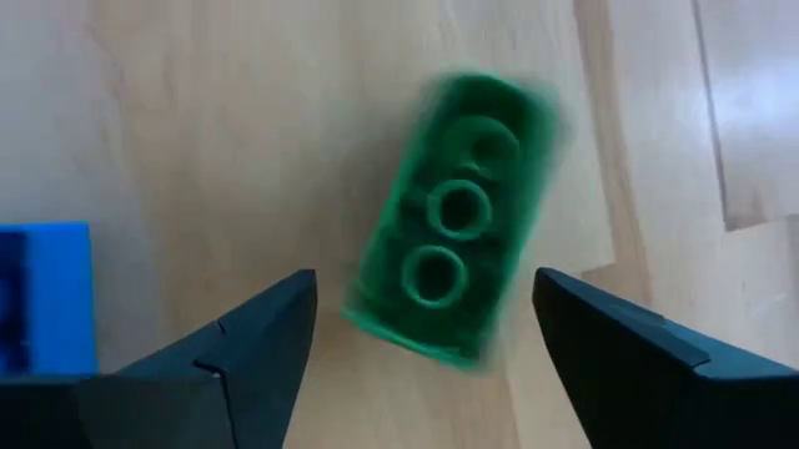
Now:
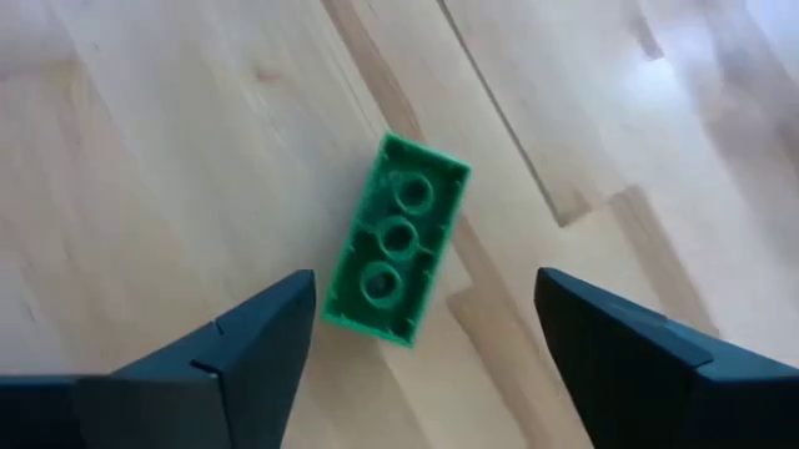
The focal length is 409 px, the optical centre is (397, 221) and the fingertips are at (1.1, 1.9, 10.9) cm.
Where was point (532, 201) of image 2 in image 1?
[706, 195]
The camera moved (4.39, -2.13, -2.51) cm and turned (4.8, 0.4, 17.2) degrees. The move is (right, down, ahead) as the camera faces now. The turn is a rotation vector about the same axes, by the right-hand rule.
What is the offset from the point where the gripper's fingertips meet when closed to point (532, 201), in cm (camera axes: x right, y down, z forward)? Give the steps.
Same point in image 1: (706, 195)
Lens distortion: small
Corrected for the turn = (706, 195) rotated by (-4.8, -0.4, -17.2) degrees = (682, 141)
Shift in x = 682 - 532 = 150 px
Pixels from centre = 682 - 397 = 285 px
Depth = (focal length * move right - pixels from centre * move ahead) / shift = (409 * 4.39 - 285 * (-2.51)) / 150 = (1795.51 - (-715.35)) / 150 = 2510.86 / 150 = 16.7 cm
Right of the camera = (x - centre x) * depth / focal length = (532 - 397) * 16.7 / 409 = 5.5 cm
Down from the camera = (y - centre y) * depth / focal length = (201 - 221) * 16.7 / 409 = -0.8 cm
From the fingertips = (right, down, depth) - fingertips = (5.5, -0.8, 16.7) - (1.1, 1.9, 10.9) = (4.4, -2.7, 5.8) cm
Between the fingers? no
